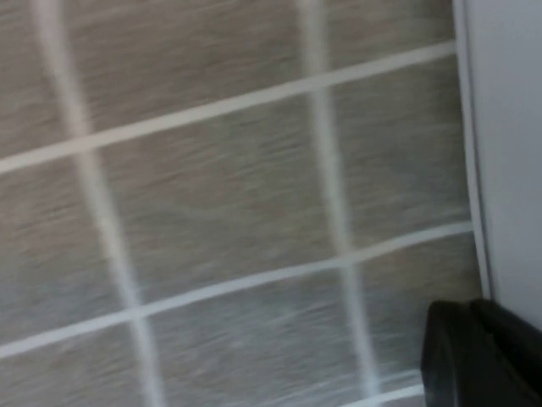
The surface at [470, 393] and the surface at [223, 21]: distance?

Roughly 0.092 m

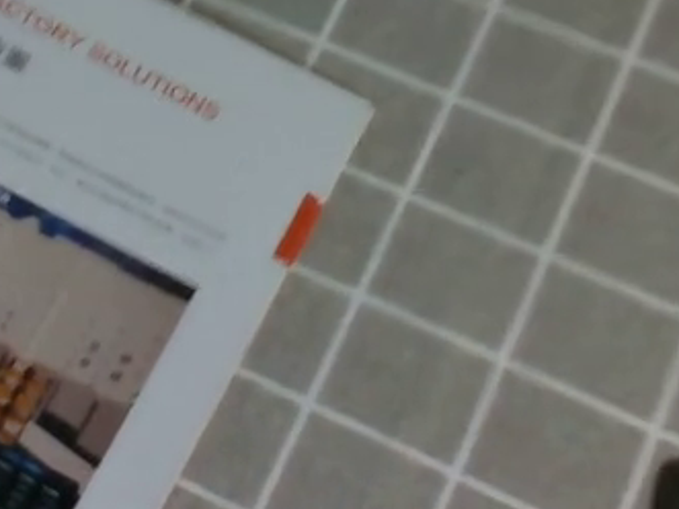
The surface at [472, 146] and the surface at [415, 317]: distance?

Roughly 0.063 m

